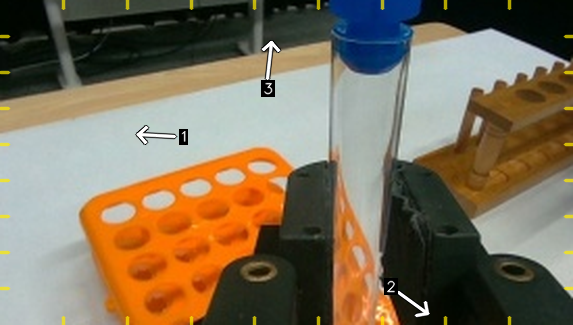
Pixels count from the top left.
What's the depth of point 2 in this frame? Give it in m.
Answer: About 0.077 meters
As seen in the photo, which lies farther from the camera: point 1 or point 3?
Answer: Point 3
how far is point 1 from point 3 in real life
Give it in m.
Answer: About 1.917 meters
